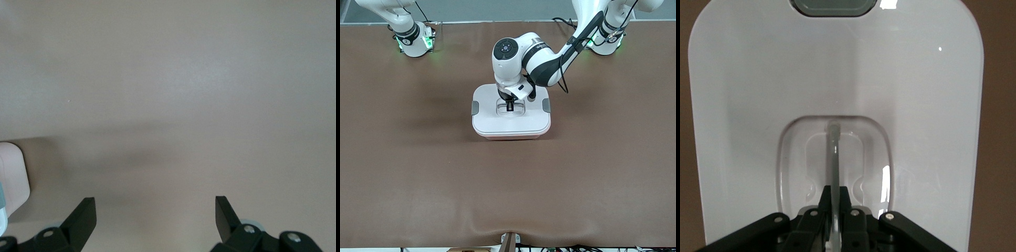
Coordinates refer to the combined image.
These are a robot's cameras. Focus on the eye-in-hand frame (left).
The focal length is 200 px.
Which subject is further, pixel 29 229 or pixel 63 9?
pixel 29 229

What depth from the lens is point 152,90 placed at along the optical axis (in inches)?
23.00

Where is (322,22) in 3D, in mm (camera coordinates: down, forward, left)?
(-291, 561, -427)

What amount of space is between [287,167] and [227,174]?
0.183 m

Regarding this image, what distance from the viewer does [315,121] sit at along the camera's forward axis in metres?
0.602

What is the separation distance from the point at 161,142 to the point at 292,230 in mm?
515

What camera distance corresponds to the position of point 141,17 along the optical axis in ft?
1.819

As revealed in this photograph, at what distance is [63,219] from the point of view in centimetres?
64.0

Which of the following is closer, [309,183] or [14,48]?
[14,48]

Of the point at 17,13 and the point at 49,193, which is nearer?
the point at 17,13

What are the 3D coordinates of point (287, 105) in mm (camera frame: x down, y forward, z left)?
(-64, 594, -347)

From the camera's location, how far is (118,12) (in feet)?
1.811

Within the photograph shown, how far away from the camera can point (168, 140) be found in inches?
23.87

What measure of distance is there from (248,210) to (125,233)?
1.318ft

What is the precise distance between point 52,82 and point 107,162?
0.922 ft

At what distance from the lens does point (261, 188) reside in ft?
2.072

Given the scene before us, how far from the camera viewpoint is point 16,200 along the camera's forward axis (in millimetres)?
550

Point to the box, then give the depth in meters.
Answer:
(11, 181), 0.533 meters
